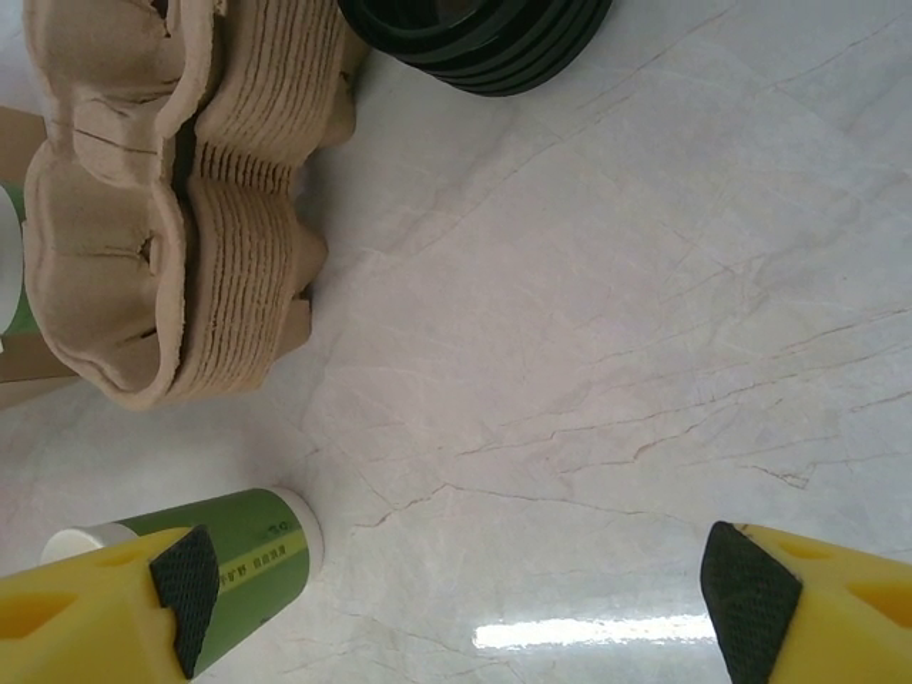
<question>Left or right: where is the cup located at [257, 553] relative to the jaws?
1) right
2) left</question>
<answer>2)</answer>
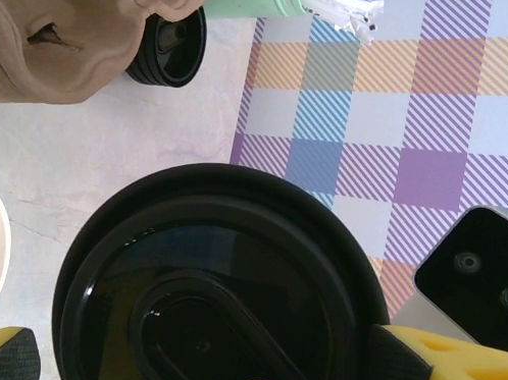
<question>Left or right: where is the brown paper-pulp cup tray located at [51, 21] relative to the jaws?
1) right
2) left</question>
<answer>2)</answer>
